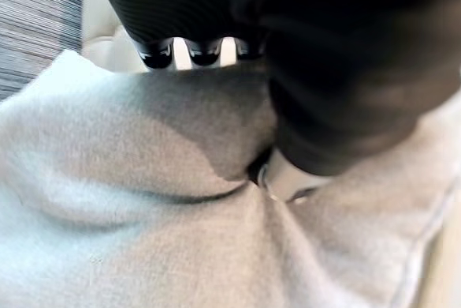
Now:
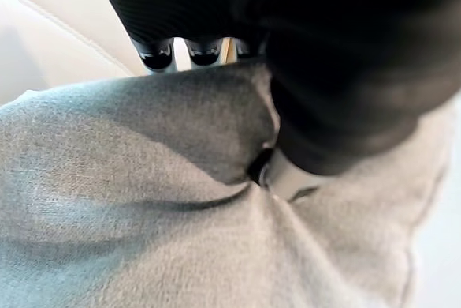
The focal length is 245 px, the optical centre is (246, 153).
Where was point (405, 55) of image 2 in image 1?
on the gripper
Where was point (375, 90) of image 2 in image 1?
on the gripper
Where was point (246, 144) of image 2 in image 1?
moved
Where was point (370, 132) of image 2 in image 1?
on the gripper
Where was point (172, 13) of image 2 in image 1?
on the gripper
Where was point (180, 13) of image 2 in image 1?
on the gripper
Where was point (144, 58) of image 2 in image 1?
on the gripper
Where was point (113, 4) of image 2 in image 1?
on the gripper
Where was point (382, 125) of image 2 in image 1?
on the gripper
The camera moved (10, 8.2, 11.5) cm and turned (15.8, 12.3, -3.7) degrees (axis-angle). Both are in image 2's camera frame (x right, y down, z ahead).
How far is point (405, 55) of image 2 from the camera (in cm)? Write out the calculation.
Same point in image 1: it moves with the camera, so can't triangulate
Depth by eye ≈ 4.9 cm
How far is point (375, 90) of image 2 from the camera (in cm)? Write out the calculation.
Same point in image 1: it moves with the camera, so can't triangulate
Depth by eye ≈ 5.5 cm
